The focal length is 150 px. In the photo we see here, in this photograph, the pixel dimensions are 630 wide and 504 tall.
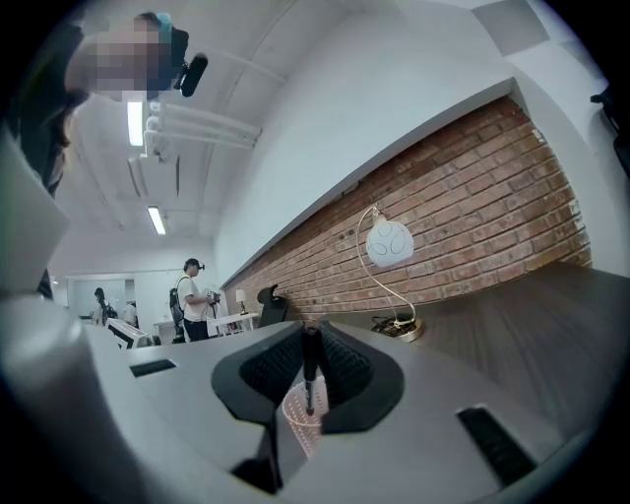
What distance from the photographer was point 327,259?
0.97m

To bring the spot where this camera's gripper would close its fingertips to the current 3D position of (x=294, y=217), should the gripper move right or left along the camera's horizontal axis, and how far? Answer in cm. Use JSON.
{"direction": "left", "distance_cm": 13.5}

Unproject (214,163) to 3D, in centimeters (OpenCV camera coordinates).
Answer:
(-169.8, -144.0, 200.0)

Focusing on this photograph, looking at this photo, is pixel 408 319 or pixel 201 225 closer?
pixel 408 319

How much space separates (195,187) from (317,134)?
2.87m

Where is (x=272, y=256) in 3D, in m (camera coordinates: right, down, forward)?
(-0.460, 0.071, 1.540)

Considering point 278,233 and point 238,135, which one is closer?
point 278,233

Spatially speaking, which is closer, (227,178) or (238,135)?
(238,135)

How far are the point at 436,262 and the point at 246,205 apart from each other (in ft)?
6.36

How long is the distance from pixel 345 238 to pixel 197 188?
3164 mm

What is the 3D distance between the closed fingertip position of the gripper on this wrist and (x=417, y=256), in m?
0.66

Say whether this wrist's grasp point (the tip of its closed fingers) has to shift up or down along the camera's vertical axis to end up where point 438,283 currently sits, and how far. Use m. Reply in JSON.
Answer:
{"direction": "down", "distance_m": 0.092}

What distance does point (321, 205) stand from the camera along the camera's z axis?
2.980ft

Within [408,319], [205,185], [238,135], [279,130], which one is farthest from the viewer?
[205,185]

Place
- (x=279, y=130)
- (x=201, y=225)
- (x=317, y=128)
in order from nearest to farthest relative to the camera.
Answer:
(x=317, y=128) < (x=279, y=130) < (x=201, y=225)

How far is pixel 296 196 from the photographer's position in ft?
3.21

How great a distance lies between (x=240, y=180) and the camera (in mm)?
1985

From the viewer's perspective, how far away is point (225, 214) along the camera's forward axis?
2.71 metres

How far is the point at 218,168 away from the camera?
212.7 cm

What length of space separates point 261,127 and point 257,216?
1.20 metres

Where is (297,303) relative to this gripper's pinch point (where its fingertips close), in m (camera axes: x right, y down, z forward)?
(-0.145, 0.412, 1.125)

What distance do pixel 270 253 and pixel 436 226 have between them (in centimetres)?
145.4

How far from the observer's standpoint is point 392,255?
35.2 cm

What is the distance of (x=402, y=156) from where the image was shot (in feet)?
1.94

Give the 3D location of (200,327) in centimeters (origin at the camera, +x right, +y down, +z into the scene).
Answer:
(-145.4, 98.1, 147.1)

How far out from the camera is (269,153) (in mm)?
1301

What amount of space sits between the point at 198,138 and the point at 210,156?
0.69 m
